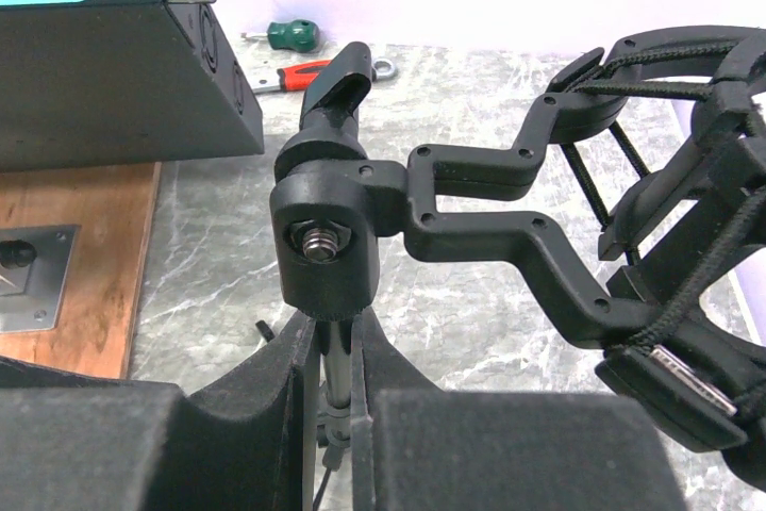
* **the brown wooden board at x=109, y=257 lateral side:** Left
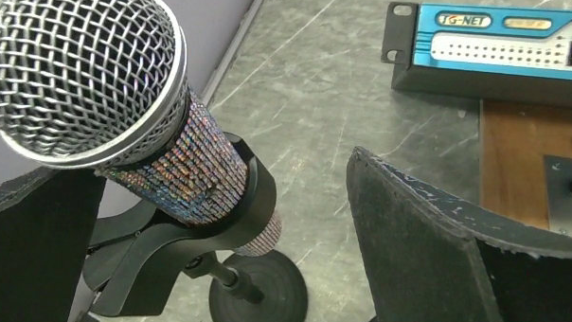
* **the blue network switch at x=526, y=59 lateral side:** Right
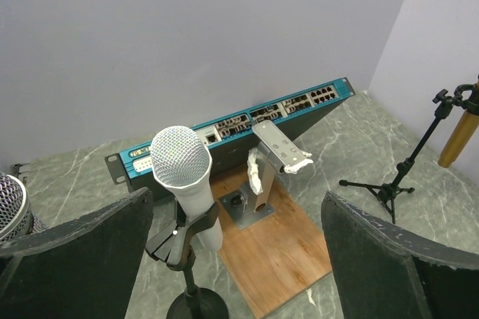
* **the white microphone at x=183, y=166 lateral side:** Left
